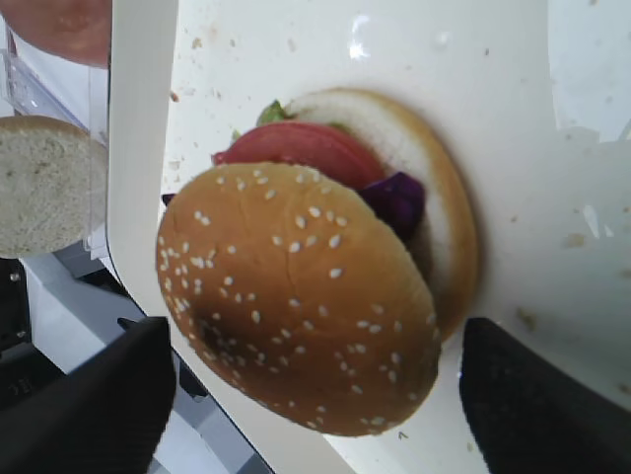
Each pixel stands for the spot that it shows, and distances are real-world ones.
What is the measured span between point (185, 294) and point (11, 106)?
337mm

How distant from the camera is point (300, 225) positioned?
0.106m

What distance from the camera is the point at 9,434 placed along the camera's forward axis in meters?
0.070

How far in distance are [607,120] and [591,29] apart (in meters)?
0.020

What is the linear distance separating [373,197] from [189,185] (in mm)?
48

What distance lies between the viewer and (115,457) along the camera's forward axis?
3.54 inches

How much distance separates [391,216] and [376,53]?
53 mm

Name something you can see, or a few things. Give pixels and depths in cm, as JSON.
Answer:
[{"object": "tomato slice", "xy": [301, 148], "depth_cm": 13.1}, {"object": "pale bottom bun", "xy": [434, 207], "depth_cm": 12.2}]

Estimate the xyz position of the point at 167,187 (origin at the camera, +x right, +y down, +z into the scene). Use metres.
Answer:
(-0.077, -0.018, 0.246)

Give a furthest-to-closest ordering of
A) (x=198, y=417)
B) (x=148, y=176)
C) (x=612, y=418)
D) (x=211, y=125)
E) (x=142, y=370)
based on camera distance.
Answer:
1. (x=198, y=417)
2. (x=148, y=176)
3. (x=211, y=125)
4. (x=142, y=370)
5. (x=612, y=418)

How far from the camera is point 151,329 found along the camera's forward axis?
0.352ft

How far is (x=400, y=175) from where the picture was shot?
0.119 meters

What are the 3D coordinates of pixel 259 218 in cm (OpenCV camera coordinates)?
(-1.3, -0.1, 10.9)

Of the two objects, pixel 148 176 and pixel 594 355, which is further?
pixel 148 176

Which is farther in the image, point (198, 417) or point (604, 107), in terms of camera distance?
point (198, 417)

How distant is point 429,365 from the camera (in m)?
0.114

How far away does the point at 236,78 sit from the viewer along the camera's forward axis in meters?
0.186

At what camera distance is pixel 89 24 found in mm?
206
